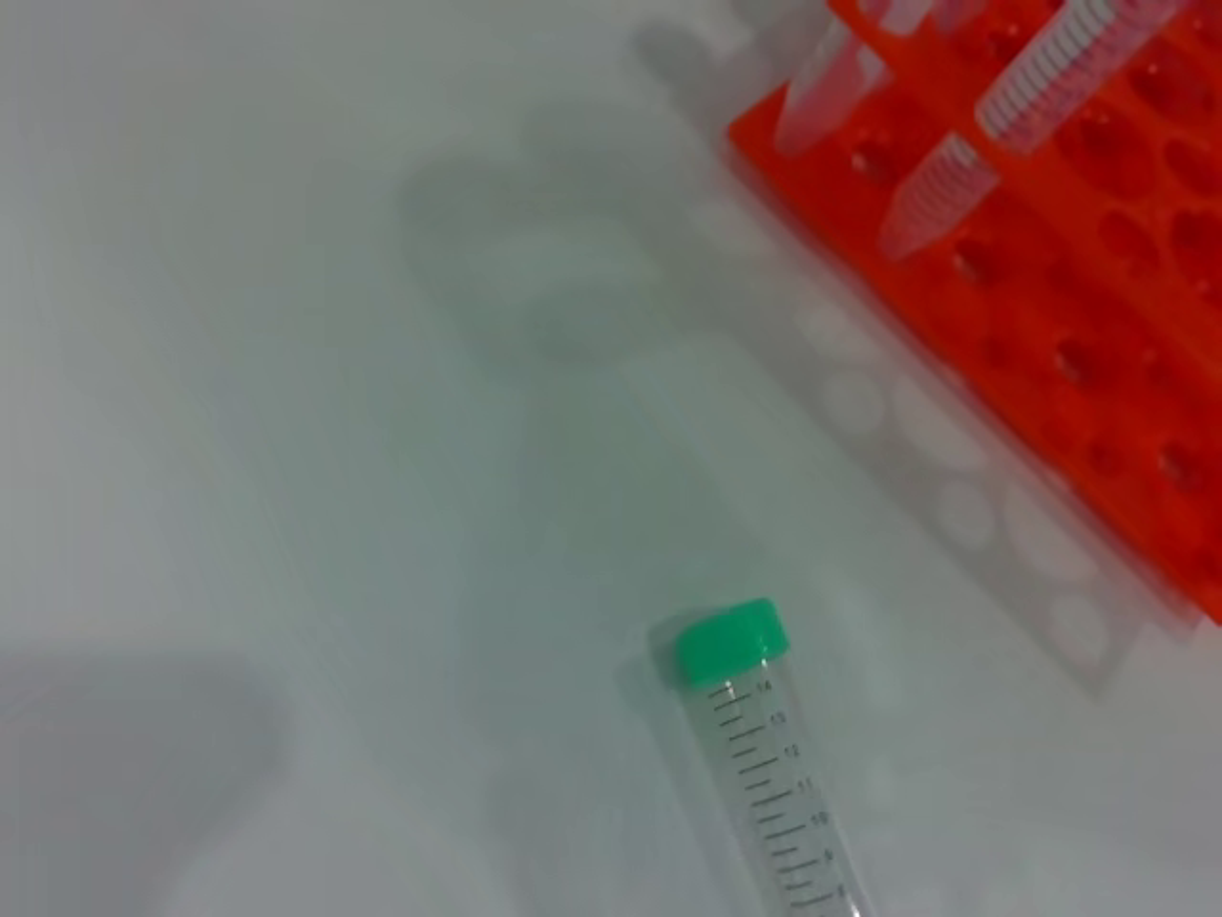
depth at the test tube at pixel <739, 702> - 23 centimetres
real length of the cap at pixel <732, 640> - 2 centimetres
